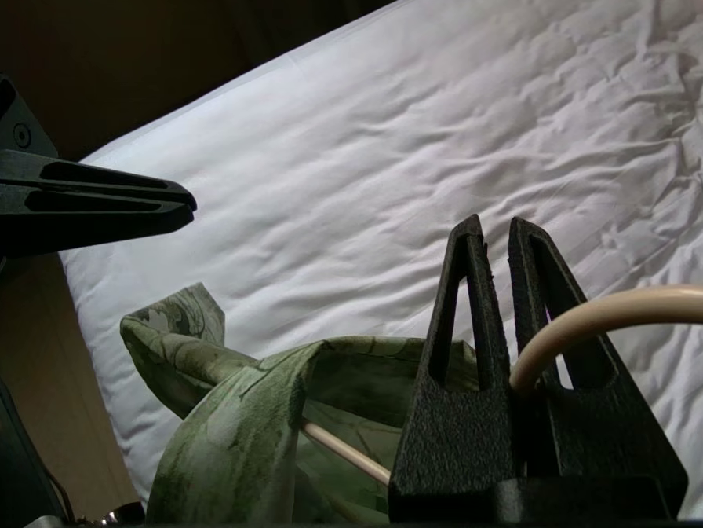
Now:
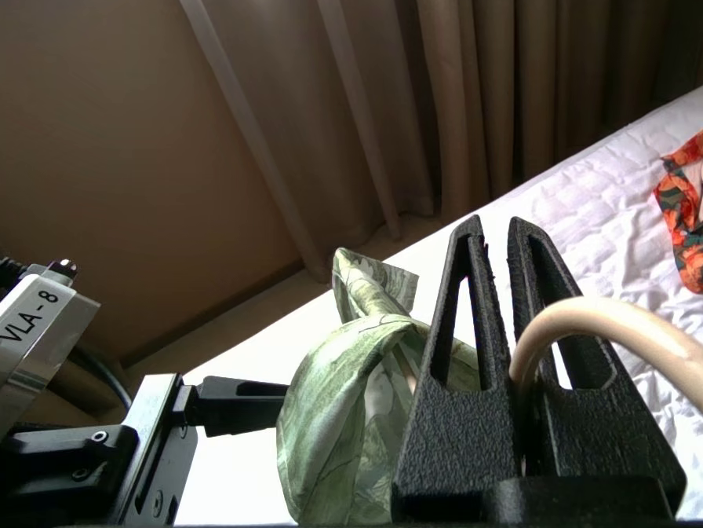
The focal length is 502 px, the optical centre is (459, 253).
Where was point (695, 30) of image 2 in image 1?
out of view
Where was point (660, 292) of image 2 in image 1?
[689, 56]
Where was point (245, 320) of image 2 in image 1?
hidden
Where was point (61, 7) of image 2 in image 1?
out of view
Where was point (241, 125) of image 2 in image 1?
out of view
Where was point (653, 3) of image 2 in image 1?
out of view
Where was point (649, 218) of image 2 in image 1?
out of view
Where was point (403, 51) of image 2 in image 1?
out of view
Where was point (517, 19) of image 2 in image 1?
out of view
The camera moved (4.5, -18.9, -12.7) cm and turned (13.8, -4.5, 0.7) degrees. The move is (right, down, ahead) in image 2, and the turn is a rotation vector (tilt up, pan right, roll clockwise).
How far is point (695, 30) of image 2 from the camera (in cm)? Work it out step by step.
In image 1: out of view, so can't triangulate
Depth ≈ 194.9 cm
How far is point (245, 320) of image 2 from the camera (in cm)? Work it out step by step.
In image 1: hidden, so can't triangulate
Depth ≈ 184.6 cm
